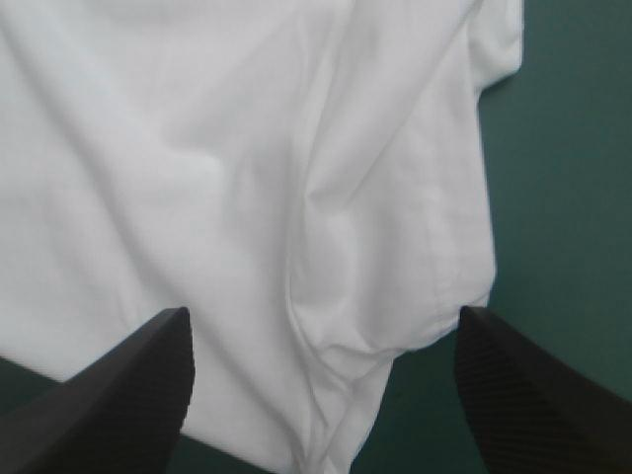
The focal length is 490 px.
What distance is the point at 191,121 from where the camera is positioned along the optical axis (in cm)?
22.7

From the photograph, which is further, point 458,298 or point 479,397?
point 458,298

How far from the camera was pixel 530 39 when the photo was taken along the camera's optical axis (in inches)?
7.83

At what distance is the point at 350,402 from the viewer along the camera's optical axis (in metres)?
0.215

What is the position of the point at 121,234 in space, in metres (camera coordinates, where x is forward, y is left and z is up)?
(0.236, 0.093, -0.010)

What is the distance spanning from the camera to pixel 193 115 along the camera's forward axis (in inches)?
8.92

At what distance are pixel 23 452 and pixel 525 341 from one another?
88 mm

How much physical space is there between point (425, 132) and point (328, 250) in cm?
6.5

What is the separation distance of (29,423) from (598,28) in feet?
0.726

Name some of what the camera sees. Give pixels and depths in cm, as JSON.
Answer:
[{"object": "T-shirt", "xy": [197, 148], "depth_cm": 22.7}, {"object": "teal-green cover", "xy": [573, 198], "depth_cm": 19.9}]

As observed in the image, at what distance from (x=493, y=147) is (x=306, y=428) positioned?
146mm

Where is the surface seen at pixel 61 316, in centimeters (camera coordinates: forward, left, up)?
(24.5, 12.6, -5.1)

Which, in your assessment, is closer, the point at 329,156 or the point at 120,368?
the point at 120,368

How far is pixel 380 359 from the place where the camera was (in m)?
0.213

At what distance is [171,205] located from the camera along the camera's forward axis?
0.758ft

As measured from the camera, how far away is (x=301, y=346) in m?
0.215

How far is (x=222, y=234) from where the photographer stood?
0.225 metres
